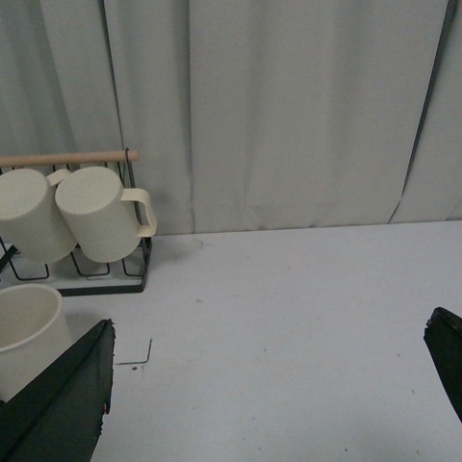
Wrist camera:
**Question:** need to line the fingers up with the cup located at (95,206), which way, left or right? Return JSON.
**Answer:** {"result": "left"}

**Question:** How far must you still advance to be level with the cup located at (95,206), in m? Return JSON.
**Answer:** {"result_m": 0.302}

